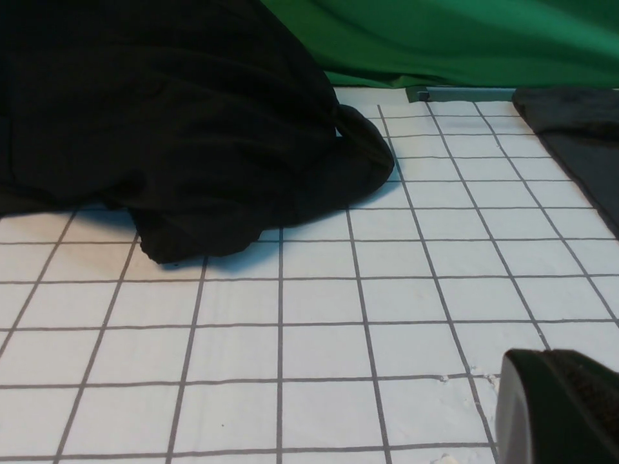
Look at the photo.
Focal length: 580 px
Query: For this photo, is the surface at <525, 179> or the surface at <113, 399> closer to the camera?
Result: The surface at <113, 399> is nearer the lens.
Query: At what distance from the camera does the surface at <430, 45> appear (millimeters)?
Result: Roughly 596 mm from the viewpoint.
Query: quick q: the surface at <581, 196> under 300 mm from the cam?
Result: No
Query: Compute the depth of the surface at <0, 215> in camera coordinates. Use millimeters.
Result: The depth is 398 mm.
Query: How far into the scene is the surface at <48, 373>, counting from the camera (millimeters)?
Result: It's 286 mm away.
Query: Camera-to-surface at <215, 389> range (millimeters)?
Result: It's about 279 mm away.
